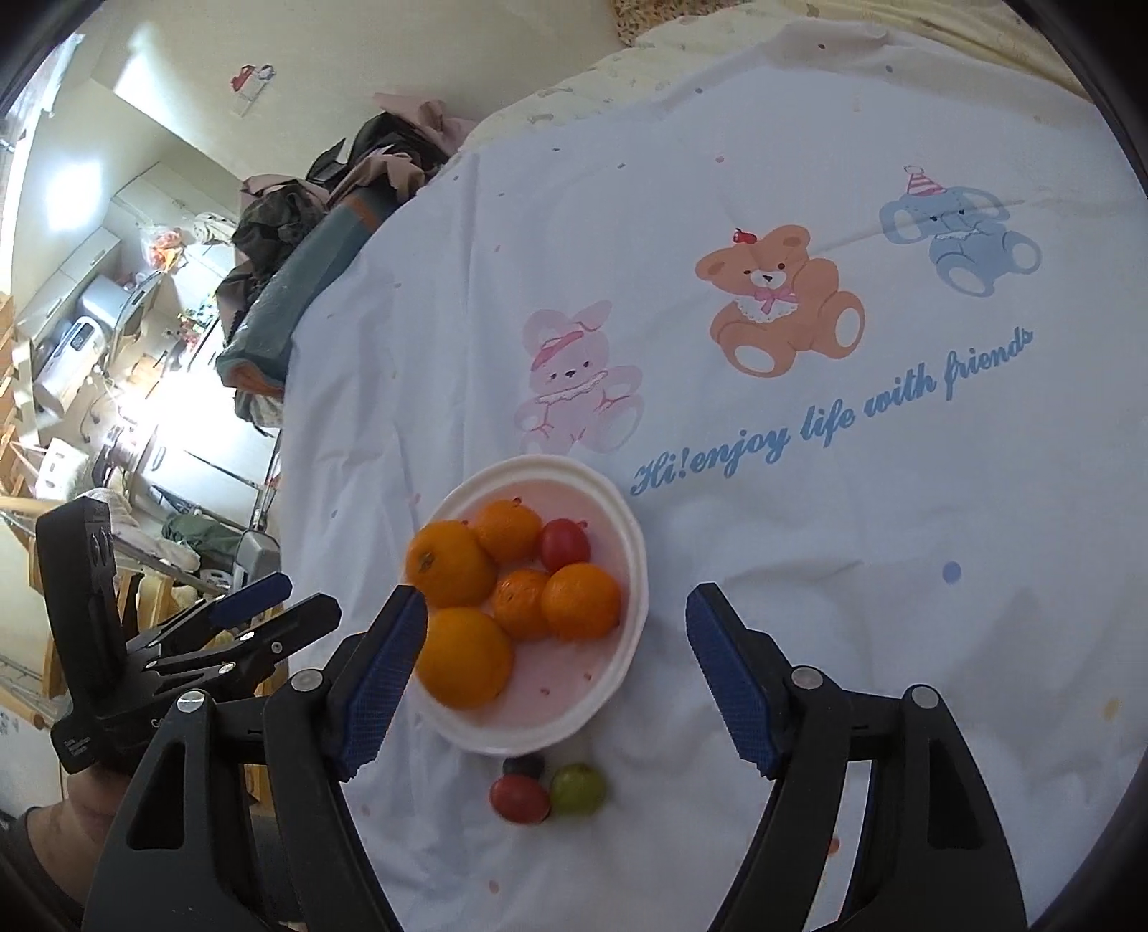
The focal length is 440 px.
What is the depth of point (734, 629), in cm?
9.3
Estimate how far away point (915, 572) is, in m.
0.149
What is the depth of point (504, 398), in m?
0.373
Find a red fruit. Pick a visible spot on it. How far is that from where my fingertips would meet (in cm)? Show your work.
Where the fingertips would meet: at (560, 598), depth ≈ 12.9 cm
Red fruit: at (564, 545), depth ≈ 26.2 cm
Ahead = object depth - fingertip depth = 26.2 - 12.9 = 13.3 cm
Right of the fingertips ≈ 0.4 cm
Down from the fingertips ≈ 0.4 cm
Distance = sqrt(ahead^2 + right^2 + down^2) = sqrt(13.3^2 + 0.4^2 + 0.4^2) = 13.3 cm
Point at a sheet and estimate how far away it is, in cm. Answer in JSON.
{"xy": [862, 254], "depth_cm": 21.8}
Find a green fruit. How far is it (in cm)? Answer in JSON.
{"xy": [575, 788], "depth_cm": 18.8}
